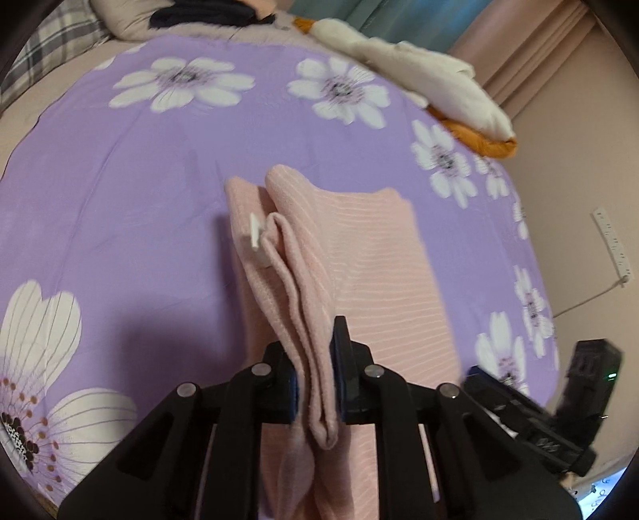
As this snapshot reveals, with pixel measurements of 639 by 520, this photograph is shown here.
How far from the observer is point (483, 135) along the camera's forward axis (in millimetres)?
577

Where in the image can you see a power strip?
(613, 248)

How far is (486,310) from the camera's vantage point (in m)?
0.325

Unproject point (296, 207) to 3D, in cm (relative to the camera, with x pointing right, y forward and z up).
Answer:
(-1.3, 12.7, 2.9)

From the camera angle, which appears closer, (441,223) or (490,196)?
(441,223)

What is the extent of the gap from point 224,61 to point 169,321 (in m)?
0.513

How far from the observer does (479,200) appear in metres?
0.519

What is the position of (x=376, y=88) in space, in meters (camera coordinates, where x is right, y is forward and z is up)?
(0.134, 0.467, 0.410)

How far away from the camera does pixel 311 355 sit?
3.50 inches

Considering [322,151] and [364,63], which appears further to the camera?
[364,63]

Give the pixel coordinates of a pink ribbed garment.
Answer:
(380, 260)

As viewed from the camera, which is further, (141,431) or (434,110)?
(434,110)

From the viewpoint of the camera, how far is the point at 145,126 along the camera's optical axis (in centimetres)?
19.6

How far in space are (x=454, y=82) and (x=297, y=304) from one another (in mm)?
741

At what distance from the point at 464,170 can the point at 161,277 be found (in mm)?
680

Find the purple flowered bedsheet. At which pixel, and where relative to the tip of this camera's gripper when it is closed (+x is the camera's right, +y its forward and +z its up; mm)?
(120, 200), offset (-169, 21, 86)

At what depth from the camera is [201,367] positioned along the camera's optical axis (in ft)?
0.434

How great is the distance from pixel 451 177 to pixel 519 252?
0.381 meters

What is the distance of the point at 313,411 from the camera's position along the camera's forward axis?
0.256 ft

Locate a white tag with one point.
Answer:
(256, 236)

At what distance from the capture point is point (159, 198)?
0.172 m
